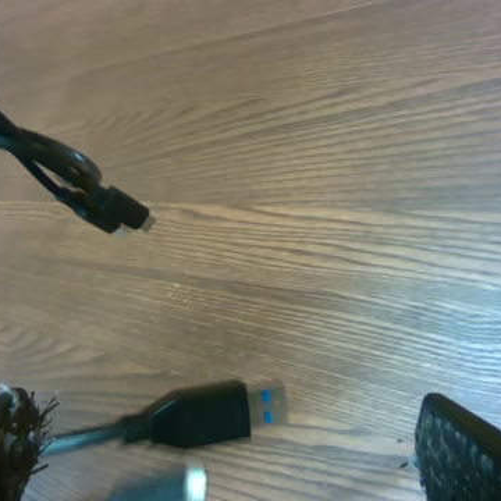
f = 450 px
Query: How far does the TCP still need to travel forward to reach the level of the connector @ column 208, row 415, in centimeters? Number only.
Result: 19.6
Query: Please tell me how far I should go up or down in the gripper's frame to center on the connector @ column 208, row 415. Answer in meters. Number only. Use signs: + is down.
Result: 0.195
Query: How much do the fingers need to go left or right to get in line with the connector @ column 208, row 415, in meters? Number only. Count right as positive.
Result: -0.022
